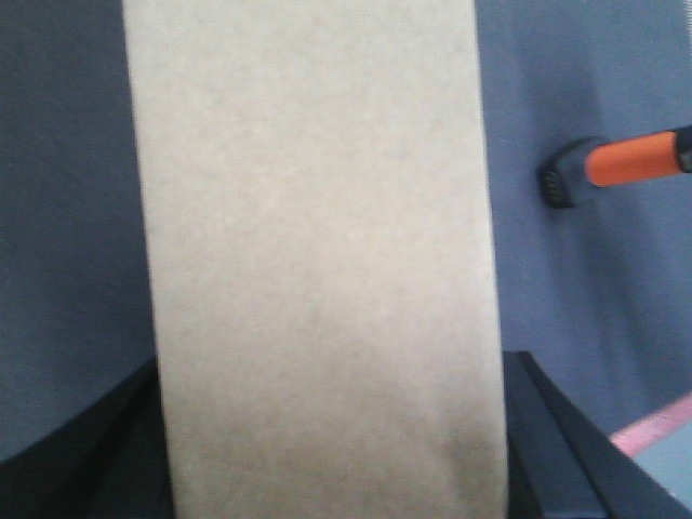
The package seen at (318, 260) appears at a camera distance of 0.08 m.
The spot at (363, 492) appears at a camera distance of 0.08 m.
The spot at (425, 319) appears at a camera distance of 0.08 m.
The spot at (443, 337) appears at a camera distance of 0.08 m.
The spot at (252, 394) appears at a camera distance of 0.08 m.
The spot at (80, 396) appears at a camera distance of 0.26 m.
